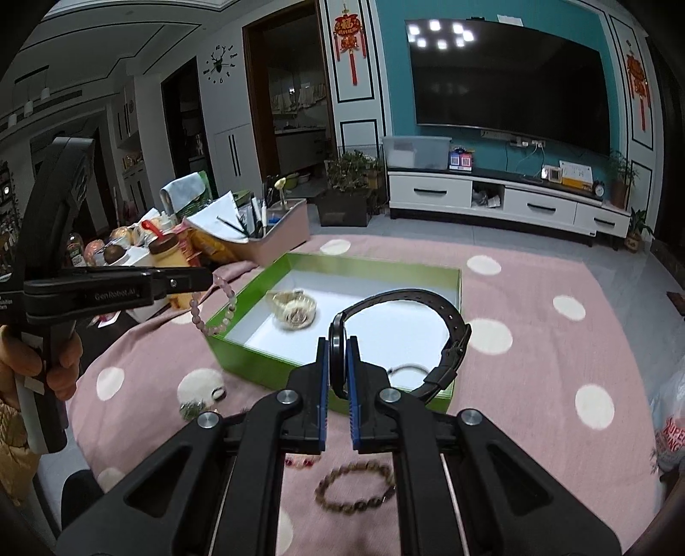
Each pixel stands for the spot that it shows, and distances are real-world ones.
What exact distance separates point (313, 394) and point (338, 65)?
2.392m

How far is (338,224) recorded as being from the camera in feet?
6.333

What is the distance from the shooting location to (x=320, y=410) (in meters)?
0.074

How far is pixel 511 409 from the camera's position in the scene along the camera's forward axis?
21.4 cm

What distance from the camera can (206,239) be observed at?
501 millimetres

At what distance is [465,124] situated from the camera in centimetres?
154.0

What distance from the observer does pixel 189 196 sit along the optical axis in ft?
2.021

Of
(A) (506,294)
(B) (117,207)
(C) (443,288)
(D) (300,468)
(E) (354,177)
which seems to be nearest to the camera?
(D) (300,468)

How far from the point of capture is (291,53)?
3009mm

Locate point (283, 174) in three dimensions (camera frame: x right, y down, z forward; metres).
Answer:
(-0.690, -1.280, 3.059)

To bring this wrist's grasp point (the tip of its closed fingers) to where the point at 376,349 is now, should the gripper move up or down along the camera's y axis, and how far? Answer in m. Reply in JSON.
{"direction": "down", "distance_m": 0.055}

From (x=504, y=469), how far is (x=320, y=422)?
0.055m

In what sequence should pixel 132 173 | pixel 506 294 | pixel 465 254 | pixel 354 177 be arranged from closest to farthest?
pixel 506 294
pixel 465 254
pixel 354 177
pixel 132 173

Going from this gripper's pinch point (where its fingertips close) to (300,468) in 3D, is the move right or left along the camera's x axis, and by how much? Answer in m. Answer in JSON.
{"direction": "left", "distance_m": 0.037}

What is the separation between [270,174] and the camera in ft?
8.724

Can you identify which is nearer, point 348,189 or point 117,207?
point 348,189

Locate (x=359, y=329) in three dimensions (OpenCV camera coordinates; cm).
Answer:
(2.9, 7.1, 36.0)

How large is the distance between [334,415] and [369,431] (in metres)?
0.212

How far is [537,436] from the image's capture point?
17.5cm

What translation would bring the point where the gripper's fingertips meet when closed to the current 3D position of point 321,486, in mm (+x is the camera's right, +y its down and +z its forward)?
(-17, 149, 50)

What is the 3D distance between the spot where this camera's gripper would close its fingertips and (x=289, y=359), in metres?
0.217

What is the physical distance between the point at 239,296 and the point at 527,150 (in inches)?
85.37

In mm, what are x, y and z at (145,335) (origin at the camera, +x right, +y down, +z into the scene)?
(-353, 105, 378)

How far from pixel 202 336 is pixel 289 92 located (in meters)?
4.405

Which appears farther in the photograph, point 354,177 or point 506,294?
point 354,177

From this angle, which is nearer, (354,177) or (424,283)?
(424,283)

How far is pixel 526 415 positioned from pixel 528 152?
2.088 meters
